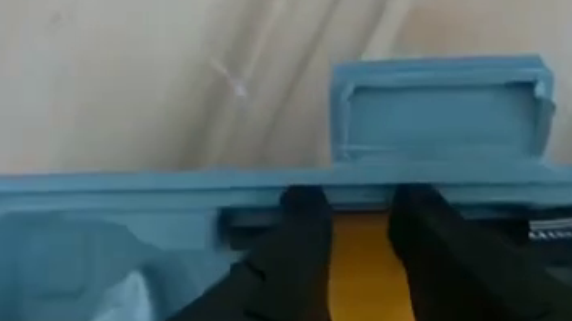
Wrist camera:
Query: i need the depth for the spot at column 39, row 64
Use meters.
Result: about 0.112 m
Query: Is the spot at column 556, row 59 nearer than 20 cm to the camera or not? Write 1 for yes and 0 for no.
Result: 1
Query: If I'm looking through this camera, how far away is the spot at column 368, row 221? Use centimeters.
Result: about 9.3 cm
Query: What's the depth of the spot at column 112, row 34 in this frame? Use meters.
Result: about 0.110 m
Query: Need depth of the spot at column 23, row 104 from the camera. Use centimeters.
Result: about 11.2 cm
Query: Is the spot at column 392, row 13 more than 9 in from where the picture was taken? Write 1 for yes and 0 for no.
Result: 0
